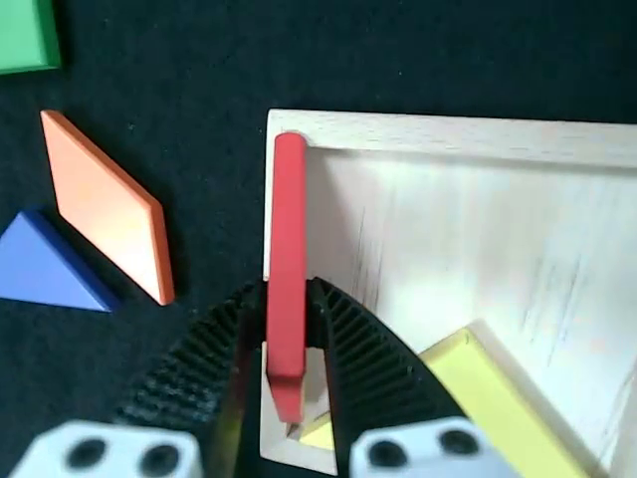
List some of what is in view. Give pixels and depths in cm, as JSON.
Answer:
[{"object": "pale wooden tray", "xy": [458, 134], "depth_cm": 12.5}]

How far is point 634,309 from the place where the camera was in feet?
0.409

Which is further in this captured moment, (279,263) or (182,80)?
(182,80)

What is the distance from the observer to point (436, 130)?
4.97 inches

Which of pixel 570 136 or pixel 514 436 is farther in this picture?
pixel 514 436

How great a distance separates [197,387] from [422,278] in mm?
79

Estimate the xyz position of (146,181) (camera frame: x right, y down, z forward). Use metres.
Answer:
(-0.057, -0.018, 0.157)

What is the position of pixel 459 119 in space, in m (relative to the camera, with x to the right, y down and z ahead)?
(0.040, -0.031, 0.124)

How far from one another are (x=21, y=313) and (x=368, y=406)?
0.162 metres

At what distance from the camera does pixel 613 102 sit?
118 mm

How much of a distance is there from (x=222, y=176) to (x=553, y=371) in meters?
0.119

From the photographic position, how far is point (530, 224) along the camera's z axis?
12.7 centimetres

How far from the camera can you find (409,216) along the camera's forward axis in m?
0.137

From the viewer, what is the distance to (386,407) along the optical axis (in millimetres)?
86

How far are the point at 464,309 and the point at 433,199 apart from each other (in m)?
0.036

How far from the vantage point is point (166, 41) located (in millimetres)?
142

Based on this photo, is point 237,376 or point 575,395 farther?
point 575,395

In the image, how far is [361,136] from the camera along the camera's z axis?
13.1cm
